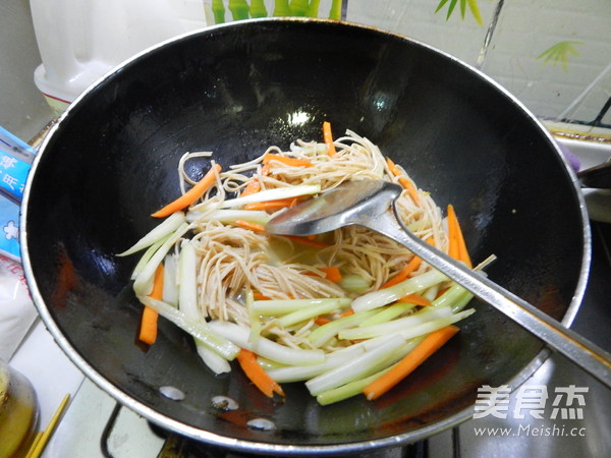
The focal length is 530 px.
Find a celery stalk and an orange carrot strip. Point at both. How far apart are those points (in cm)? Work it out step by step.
Celery stalk: pixel (395, 325), depth ≈ 33.9 cm
Orange carrot strip: pixel (409, 362), depth ≈ 31.6 cm
Gap across the image ≈ 1.9 cm
Depth gap = 33.9 − 31.6 = 2.3 cm
Straight-line distance = √(gap across the image² + depth gap²) = √(1.9² + 2.3²) = 3.0 cm
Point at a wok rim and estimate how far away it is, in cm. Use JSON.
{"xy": [260, 445], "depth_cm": 24.6}
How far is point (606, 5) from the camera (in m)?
0.433
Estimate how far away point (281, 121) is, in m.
0.442
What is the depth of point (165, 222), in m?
0.384
